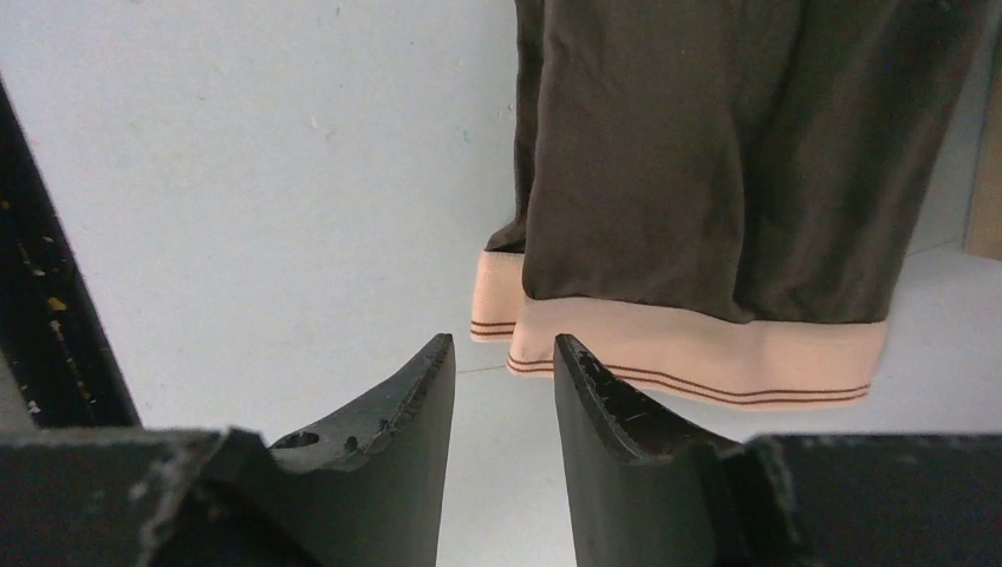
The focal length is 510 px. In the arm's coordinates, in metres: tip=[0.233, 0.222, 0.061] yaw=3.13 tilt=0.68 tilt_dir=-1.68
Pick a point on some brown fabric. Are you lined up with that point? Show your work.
Brown fabric: at (724, 154)
Spot straight below the gripper: (495, 312)
Error right in the image ≈ 0.074 m
Error up in the image ≈ 0.056 m
Image right, in the arm's axes = (cos(yaw), sin(yaw)) = (cos(3.13), sin(3.13)) = (-1.000, 0.012)
Image up, in the arm's axes = (-sin(yaw), cos(yaw)) = (-0.012, -1.000)
Move = error right * image right + error up * image up = 0.074 * (-1.000, 0.012) + 0.056 * (-0.012, -1.000) = (-0.075, -0.055) m
New position = tip + move = (0.233, 0.222) + (-0.075, -0.055) = (0.158, 0.167) m
Length of the move = sqrt((-0.075)^2 + (-0.055)^2) = 0.093 m
Lined up (within 0.02 m)? 0.093 >= 0.02, so no
